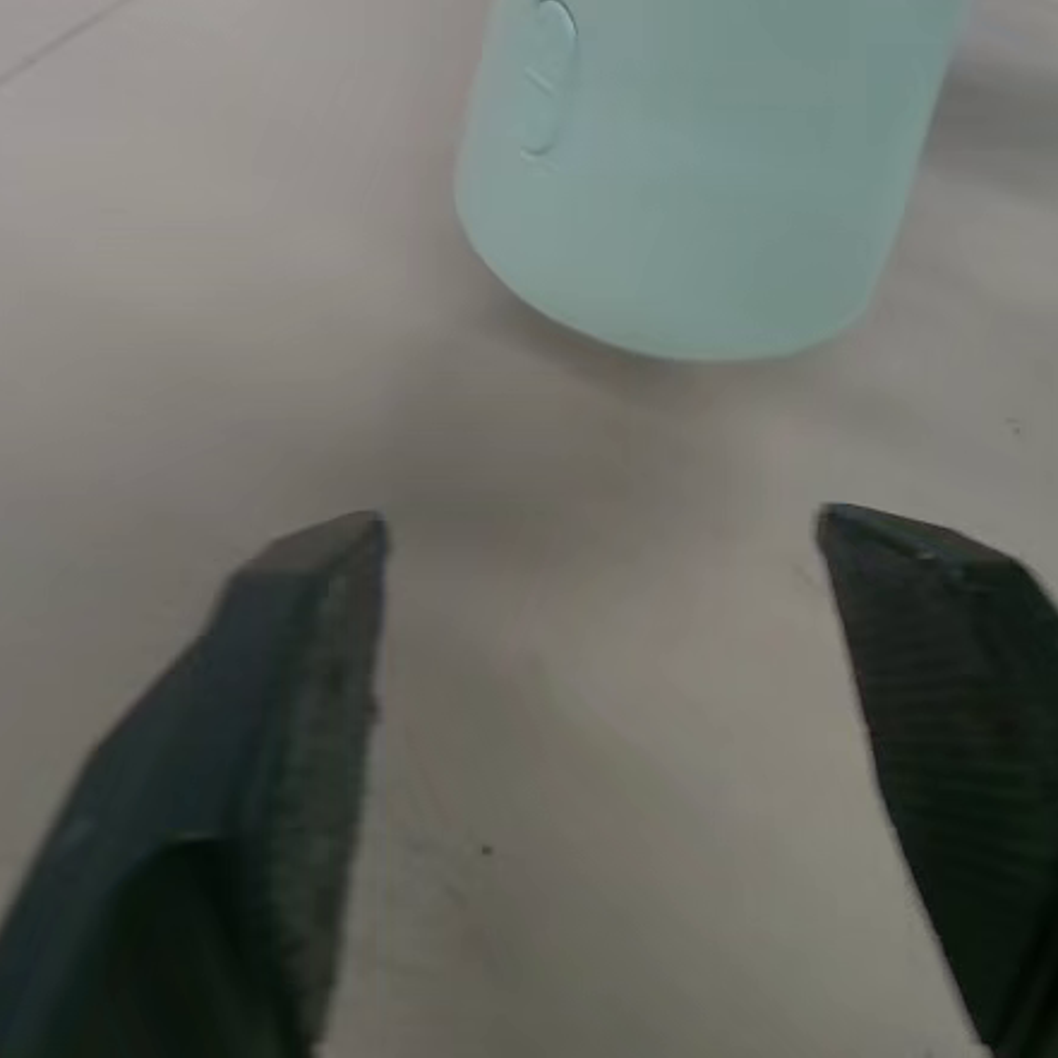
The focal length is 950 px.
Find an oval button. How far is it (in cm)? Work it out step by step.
Pixel: (555, 39)
Opposite edges: (536, 155), (560, 1)
Apparent span = √((560 - 536)² + (155 - 1)²) = 156 px
Real span ≈ 2.3 cm
Depth = focal length · real span / apparent span = 950 · 2.3 / 156 = 14.0 cm
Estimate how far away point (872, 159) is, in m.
0.144
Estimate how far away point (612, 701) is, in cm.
15.8
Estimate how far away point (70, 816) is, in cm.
6.1
